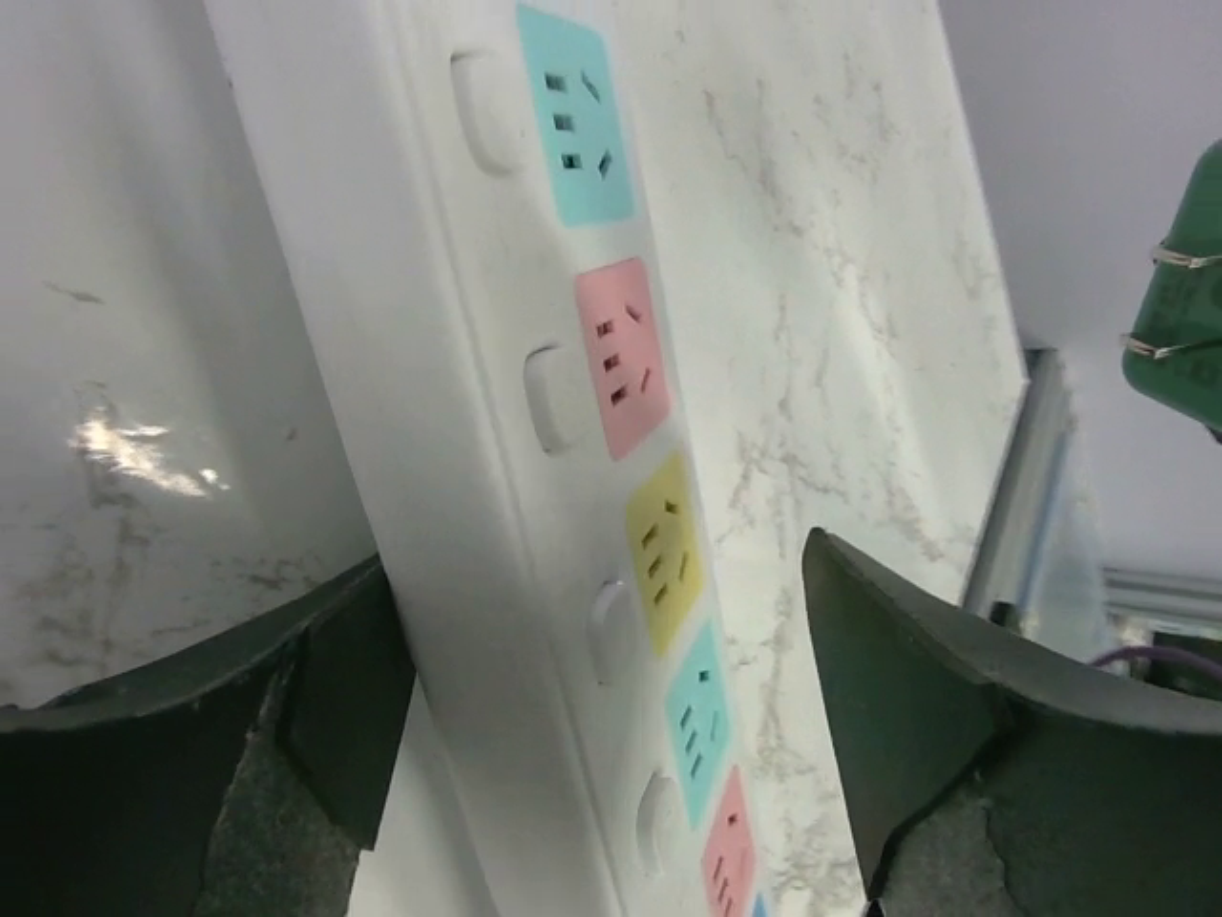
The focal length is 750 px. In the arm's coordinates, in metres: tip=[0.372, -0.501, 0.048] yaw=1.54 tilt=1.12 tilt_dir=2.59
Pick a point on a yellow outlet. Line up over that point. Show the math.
Yellow outlet: at (663, 543)
Where the gripper would land: (613, 555)
Error right in the image: about 0.003 m
Error up in the image: about 0.003 m
Image right, in the arm's axes = (cos(yaw), sin(yaw)) = (cos(1.54), sin(1.54)) = (0.031, 1.000)
Image up, in the arm's axes = (-sin(yaw), cos(yaw)) = (-1.000, 0.031)
Move = error right * image right + error up * image up = 0.003 * (0.031, 1.000) + 0.003 * (-1.000, 0.031) = (-0.003, 0.003) m
New position = tip + move = (0.372, -0.501) + (-0.003, 0.003) = (0.369, -0.498) m
Distance to move = sqrt((-0.003)^2 + 0.003^2) = 0.004 m
Lined up to begin with (within 0.02 m)? 0.004 < 0.02, so yes
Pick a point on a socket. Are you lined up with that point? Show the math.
Socket: at (613, 295)
Where the gripper would land: (613, 555)
Error right in the image: about -0.013 m
Error up in the image: about 0.049 m
Image right, in the arm's axes = (cos(yaw), sin(yaw)) = (cos(1.54), sin(1.54)) = (0.031, 1.000)
Image up, in the arm's axes = (-sin(yaw), cos(yaw)) = (-1.000, 0.031)
Move = error right * image right + error up * image up = -0.013 * (0.031, 1.000) + 0.049 * (-1.000, 0.031) = (-0.049, -0.011) m
New position = tip + move = (0.372, -0.501) + (-0.049, -0.011) = (0.323, -0.512) m
Distance to move = sqrt((-0.049)^2 + (-0.011)^2) = 0.050 m
Lined up (within 0.02 m)? 0.050 >= 0.02, so no
